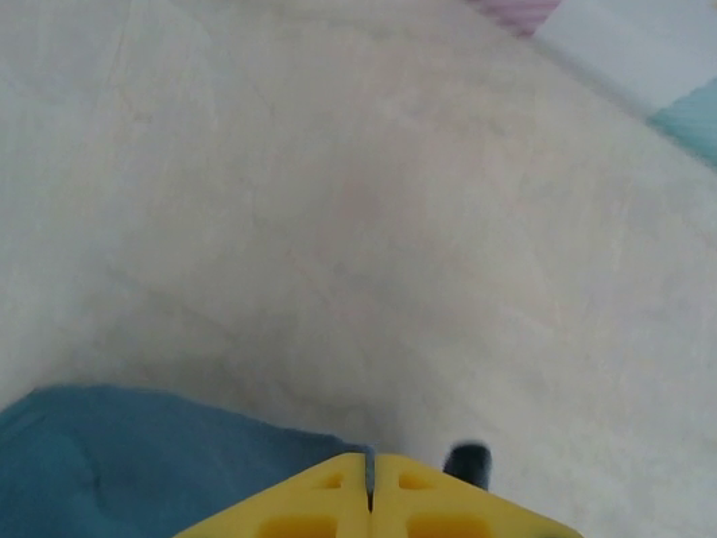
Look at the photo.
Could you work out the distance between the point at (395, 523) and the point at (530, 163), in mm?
Roughly 263 millimeters.
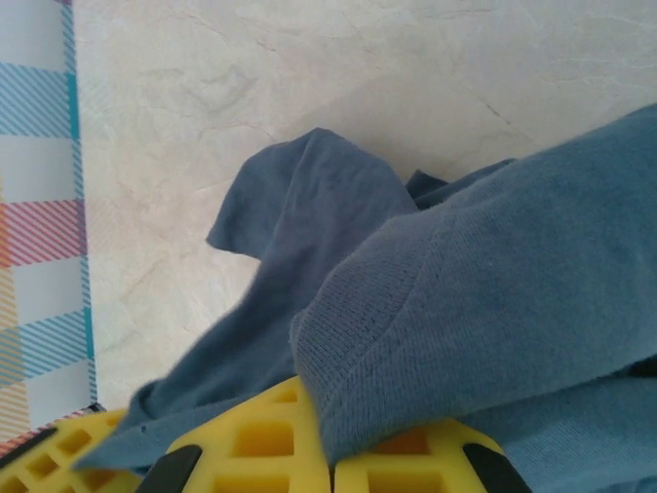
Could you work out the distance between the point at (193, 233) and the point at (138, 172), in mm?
Roughly 115 millimeters.
